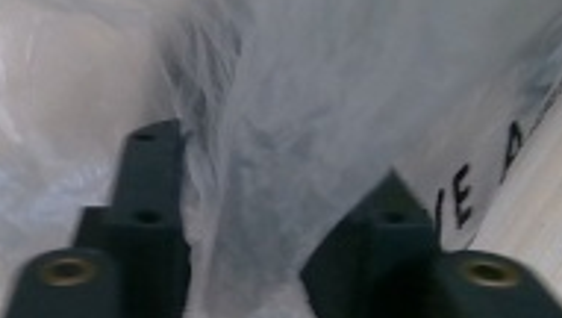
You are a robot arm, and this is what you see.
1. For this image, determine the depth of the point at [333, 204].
In camera coordinates, the point at [333, 204] has a depth of 9.3 cm.
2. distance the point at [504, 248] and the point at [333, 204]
Straight-line distance, the point at [504, 248] to the point at [333, 204]: 13.4 cm.
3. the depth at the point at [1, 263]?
The z-distance from the camera to the point at [1, 263] is 15.6 cm.
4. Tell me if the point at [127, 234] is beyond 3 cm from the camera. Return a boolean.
true
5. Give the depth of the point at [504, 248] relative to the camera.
The camera sees the point at [504, 248] at a depth of 21.0 cm.
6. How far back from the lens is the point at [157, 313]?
The point at [157, 313] is at a depth of 7.7 cm.
